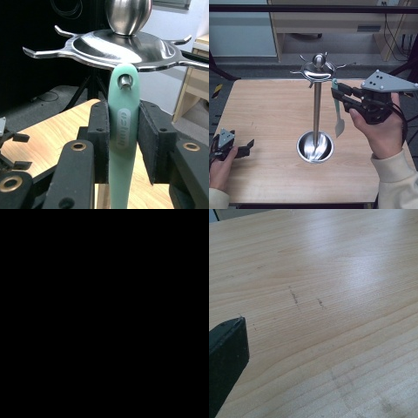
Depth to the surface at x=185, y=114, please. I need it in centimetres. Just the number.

183.3

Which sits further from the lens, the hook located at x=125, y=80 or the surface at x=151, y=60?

surface at x=151, y=60

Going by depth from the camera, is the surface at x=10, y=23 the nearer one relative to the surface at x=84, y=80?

yes

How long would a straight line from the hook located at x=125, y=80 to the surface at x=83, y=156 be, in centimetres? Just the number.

4.3

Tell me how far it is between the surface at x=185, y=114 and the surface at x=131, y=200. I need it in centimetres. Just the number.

157.4

